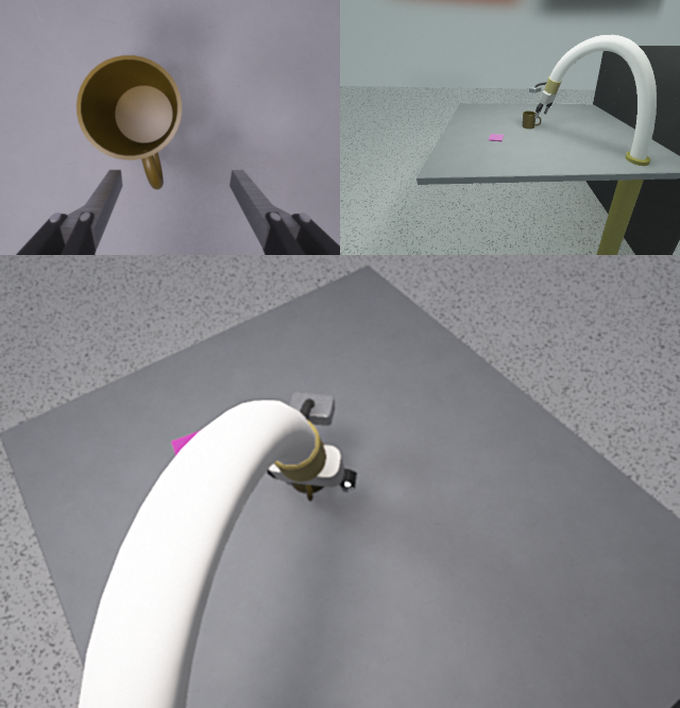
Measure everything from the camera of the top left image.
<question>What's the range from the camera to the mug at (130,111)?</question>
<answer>approx. 196 millimetres</answer>
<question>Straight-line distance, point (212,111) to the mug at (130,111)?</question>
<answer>approx. 100 millimetres</answer>
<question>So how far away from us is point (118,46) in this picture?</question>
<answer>approx. 198 millimetres</answer>
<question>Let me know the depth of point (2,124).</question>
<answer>approx. 196 millimetres</answer>
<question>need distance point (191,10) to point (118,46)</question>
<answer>approx. 98 millimetres</answer>
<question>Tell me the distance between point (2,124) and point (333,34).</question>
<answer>approx. 419 millimetres</answer>
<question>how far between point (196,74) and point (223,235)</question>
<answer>approx. 204 millimetres</answer>
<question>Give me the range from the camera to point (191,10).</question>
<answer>approx. 199 millimetres</answer>
